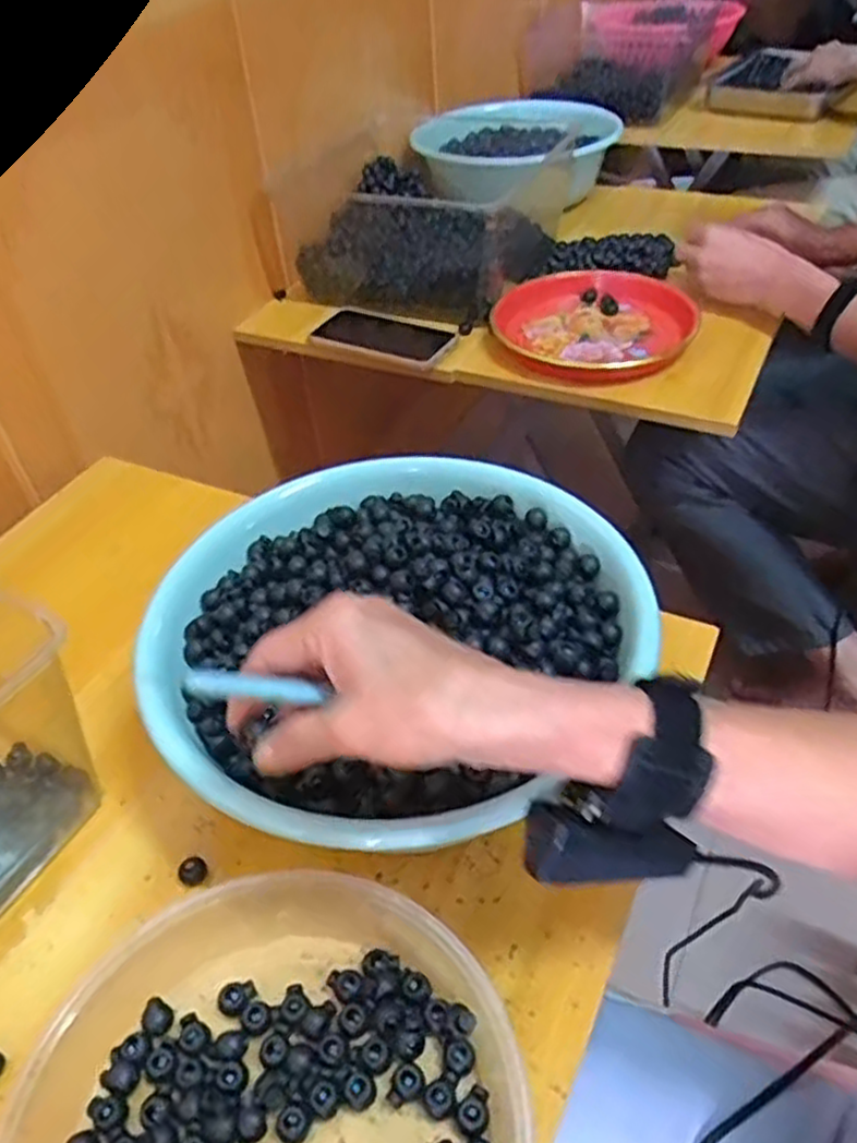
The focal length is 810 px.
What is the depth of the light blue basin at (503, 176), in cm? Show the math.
Edges: (411, 130), (593, 188)
True size ≈ 27.1 cm
Apparent size = √((593 - 411)² + (188 - 130)²) = 191 px
Depth = focal length · true size / apparent size = 810 · 27.1 / 191 = 114.9 cm
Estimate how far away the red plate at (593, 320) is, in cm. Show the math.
Edges: (489, 327), (698, 327)
True size ≈ 23.3 cm
Apparent size = 698 - 489 = 209 px
Depth = focal length · true size / apparent size = 810 · 23.3 / 209 = 90.3 cm
